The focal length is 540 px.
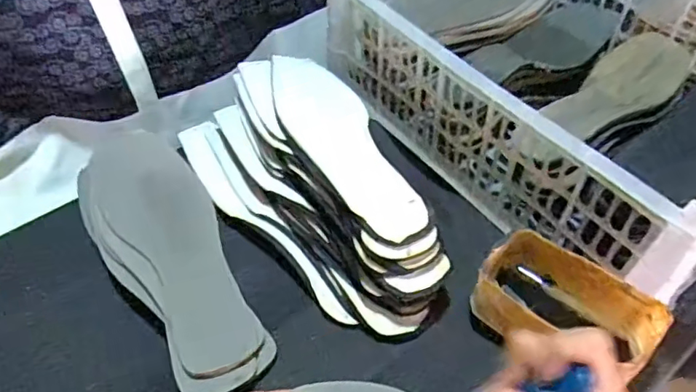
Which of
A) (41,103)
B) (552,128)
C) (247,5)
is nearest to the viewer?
(552,128)

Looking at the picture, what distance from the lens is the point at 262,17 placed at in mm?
751

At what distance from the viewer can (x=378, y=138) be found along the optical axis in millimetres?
604

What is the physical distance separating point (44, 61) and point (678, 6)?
0.683m

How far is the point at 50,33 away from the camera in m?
0.563

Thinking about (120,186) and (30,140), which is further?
(30,140)

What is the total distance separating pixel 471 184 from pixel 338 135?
141 mm

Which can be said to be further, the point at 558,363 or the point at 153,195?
the point at 153,195

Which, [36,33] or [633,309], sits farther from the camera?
[36,33]

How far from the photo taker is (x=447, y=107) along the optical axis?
49.7 centimetres

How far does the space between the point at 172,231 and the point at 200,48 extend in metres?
0.313

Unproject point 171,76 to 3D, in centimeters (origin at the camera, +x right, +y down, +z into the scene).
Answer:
(-22.5, -15.3, 68.7)

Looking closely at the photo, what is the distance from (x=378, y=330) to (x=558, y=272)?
0.502 ft

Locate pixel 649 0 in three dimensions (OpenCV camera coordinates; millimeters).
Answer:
(330, -213, 588)

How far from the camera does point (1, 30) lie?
1.779 ft

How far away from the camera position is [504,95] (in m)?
0.421

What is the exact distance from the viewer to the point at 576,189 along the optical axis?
16.33 inches

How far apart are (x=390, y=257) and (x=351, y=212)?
0.050 m

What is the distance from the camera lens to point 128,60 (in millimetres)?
640

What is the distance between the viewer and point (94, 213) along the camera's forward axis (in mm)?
478

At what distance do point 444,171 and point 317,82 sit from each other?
16.0 centimetres

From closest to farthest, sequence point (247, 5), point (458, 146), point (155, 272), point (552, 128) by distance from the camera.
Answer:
point (552, 128) < point (155, 272) < point (458, 146) < point (247, 5)

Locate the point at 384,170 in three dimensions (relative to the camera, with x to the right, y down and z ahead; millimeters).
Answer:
(31, -22, 468)
